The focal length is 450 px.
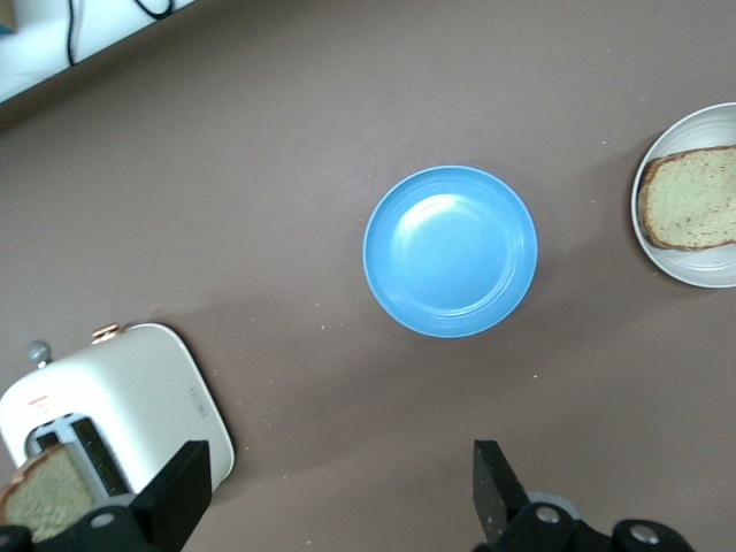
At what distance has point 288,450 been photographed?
1.938 ft

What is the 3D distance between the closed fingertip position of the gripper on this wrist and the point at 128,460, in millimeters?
368

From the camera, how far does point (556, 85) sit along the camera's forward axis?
0.504 m

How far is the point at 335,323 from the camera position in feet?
1.844

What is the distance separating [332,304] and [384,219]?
0.125 meters

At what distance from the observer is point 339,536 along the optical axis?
60.2 cm

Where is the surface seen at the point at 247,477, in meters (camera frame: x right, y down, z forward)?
(-0.168, 0.267, 0.601)

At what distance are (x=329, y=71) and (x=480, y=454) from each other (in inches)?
19.43

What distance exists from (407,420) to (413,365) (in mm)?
74

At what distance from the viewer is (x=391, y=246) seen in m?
0.533

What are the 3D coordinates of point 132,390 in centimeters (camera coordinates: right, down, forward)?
(-24.4, 11.2, 45.2)

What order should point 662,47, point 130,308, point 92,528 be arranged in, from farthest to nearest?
point 130,308 → point 662,47 → point 92,528

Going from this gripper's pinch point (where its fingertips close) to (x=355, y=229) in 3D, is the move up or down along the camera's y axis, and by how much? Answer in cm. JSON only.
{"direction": "up", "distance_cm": 12.5}

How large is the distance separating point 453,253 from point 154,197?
1.245 ft

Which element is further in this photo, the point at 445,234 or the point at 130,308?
the point at 130,308

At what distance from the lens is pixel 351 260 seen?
550 millimetres

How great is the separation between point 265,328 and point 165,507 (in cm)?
46.0

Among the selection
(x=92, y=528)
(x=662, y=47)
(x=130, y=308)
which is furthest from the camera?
(x=130, y=308)

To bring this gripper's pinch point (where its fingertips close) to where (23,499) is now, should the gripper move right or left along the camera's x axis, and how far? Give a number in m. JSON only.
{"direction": "left", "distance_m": 0.295}

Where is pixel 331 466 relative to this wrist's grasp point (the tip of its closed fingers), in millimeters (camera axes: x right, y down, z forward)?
(-43, 183, 425)

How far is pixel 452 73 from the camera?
1.677 feet

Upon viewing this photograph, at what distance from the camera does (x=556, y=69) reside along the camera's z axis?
50.2 cm

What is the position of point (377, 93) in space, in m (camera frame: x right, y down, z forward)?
(0.007, -0.220, 0.521)

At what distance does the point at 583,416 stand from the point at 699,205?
27.9cm

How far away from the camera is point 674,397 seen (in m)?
0.538

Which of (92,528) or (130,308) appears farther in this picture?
(130,308)

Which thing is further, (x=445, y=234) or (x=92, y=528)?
(x=445, y=234)
